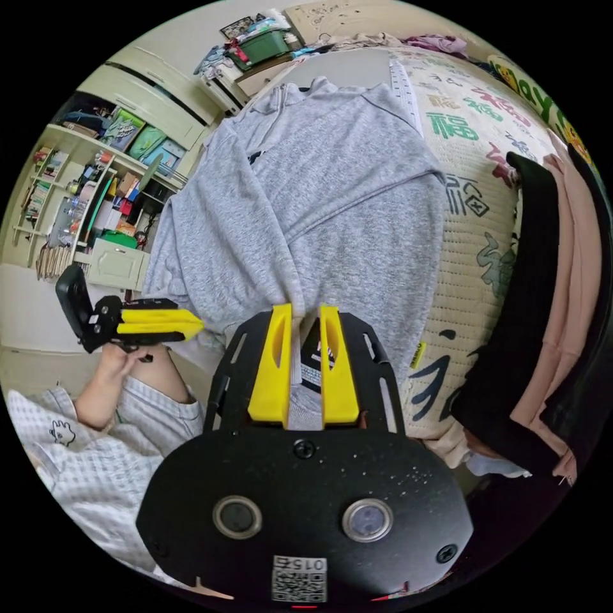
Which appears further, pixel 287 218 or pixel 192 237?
pixel 192 237

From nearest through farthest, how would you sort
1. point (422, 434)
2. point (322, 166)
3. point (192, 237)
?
point (422, 434) < point (322, 166) < point (192, 237)

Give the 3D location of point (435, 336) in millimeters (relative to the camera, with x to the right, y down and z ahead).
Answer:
(131, 27, 148)

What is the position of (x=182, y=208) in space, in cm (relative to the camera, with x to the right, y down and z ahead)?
(-25.1, -20.8, 28.5)

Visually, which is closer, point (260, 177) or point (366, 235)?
point (366, 235)

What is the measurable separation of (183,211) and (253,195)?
0.188 metres

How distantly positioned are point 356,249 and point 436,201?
0.110 metres

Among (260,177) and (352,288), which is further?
(260,177)

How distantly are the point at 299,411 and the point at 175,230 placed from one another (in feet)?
1.223

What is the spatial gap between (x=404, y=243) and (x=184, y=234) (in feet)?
1.120

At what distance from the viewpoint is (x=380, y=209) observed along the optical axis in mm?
162

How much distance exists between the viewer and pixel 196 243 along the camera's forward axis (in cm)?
25.2

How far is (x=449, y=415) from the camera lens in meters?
0.130

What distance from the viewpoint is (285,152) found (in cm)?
21.6

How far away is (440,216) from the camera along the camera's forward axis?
0.138 metres

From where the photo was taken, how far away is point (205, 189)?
0.263 meters

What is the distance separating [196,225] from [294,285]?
9.11 inches

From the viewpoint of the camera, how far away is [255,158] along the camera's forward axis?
0.783 feet

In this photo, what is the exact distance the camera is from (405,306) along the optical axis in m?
0.150

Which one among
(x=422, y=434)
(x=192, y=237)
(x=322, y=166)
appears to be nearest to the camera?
(x=422, y=434)

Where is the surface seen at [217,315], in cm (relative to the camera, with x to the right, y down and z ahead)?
(-11.2, 0.8, 21.7)

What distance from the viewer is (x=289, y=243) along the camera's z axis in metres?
0.195

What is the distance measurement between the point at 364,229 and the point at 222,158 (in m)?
0.359
